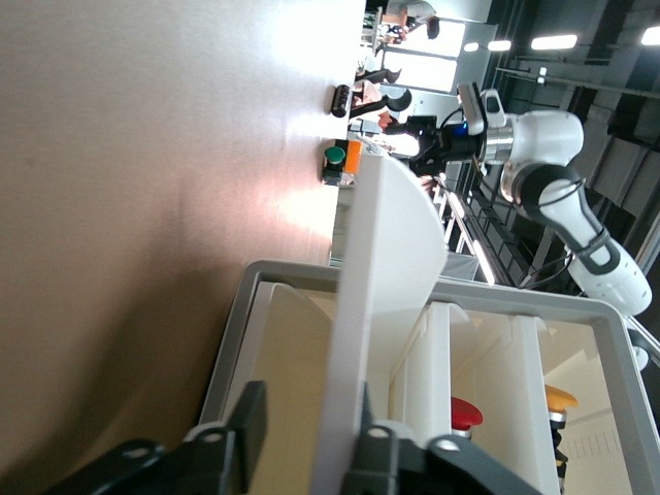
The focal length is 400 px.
Prompt: What distance is pixel (x=106, y=207) from the camera at?
Response: 4.9 inches

Prompt: Looking at this photo, what's the depth of pixel (x=519, y=421)?
Response: 10.7 inches

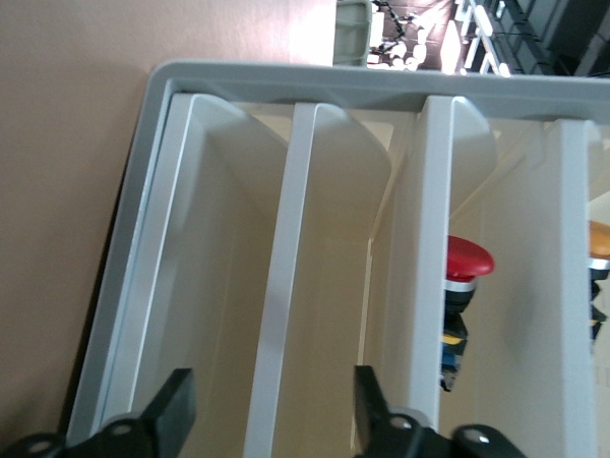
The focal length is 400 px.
Prompt: What distance is pixel (x=417, y=142) from the camera at?
Response: 8.2 inches

Prompt: Looking at this photo, what's the depth of pixel (x=420, y=356)?
Response: 6.4 inches

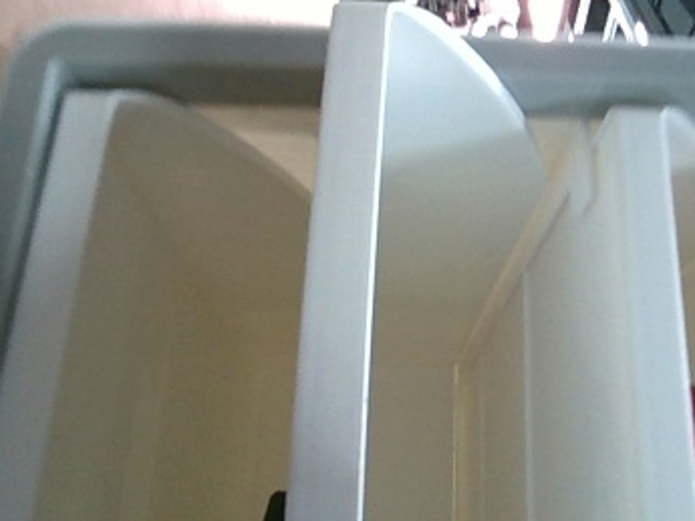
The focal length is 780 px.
Prompt: What distance is pixel (x=204, y=129) from the camera at?
Response: 8.0 inches

Prompt: Looking at this photo, what's the depth of pixel (x=190, y=169)?
Response: 8.6 inches

